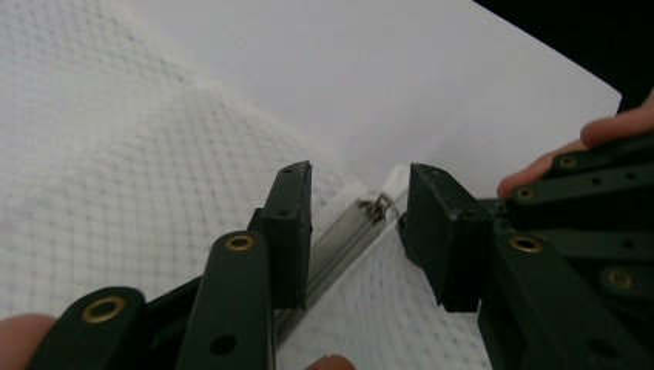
Relative to the camera, is the spot at pixel (335, 122) nearer than the spot at pixel (90, 215)?
Options: Yes | No
-> No
How far would I have to move to get from the spot at pixel (212, 142) to the spot at pixel (335, 122) in a straight line?
Options: 73mm | 115mm
-> 73mm
Depth to the spot at pixel (267, 205), please.
Options: 41mm | 84mm
-> 84mm
The spot at pixel (486, 211) — depth?
Options: 80mm | 322mm | 127mm | 202mm
-> 80mm
Please tell me the depth of the spot at pixel (296, 165) as seen from the camera.
Options: 66mm | 113mm
-> 113mm
Estimate depth: the spot at pixel (212, 142).
Options: 355mm | 734mm | 83mm | 172mm
-> 172mm
